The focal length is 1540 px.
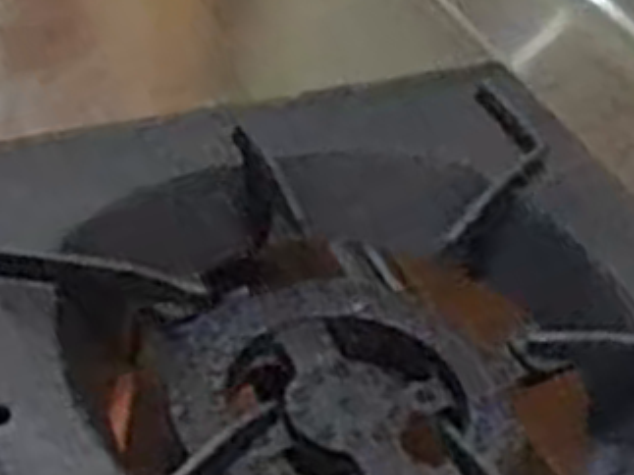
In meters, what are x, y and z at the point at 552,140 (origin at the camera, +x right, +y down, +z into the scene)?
(0.101, -0.042, 0.657)

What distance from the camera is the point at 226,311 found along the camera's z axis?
60.5 cm

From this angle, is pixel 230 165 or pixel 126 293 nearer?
pixel 126 293

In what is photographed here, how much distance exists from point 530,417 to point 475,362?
0.102 feet

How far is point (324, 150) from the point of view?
0.67 meters

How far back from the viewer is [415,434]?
0.60 m

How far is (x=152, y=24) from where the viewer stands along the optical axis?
73.8cm

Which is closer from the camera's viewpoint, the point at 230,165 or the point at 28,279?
the point at 28,279

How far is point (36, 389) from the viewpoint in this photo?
1.752ft

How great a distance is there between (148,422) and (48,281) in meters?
0.07

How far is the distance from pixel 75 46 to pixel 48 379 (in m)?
0.23

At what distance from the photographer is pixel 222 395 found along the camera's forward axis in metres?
0.61

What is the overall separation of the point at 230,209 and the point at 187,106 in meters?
0.06

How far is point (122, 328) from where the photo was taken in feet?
1.94

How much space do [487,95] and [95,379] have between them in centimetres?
21.9

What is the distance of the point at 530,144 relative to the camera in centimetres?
66.3

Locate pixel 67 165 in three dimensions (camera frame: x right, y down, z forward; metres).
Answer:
(-0.104, -0.030, 0.647)

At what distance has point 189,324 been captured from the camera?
60.0 centimetres

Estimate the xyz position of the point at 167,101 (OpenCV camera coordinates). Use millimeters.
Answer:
(-67, -61, 693)

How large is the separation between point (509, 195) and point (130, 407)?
0.593 feet
